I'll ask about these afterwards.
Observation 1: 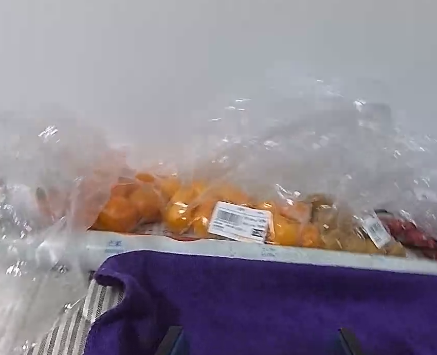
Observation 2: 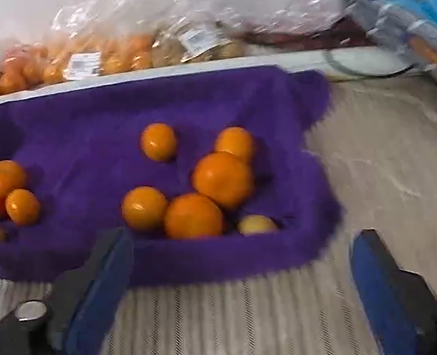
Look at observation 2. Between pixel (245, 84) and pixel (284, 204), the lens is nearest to pixel (284, 204).
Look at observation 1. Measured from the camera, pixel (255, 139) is 37.3 cm away.
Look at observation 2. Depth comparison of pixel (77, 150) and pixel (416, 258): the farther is pixel (77, 150).
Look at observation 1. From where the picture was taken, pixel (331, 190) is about 36.2 cm away.
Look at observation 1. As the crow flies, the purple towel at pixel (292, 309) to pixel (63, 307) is 18.9 cm.
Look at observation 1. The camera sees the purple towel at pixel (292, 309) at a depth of 23.6 cm.
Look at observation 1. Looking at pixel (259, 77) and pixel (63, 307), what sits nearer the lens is pixel (63, 307).
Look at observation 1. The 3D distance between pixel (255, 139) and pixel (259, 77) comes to 7.8 cm.
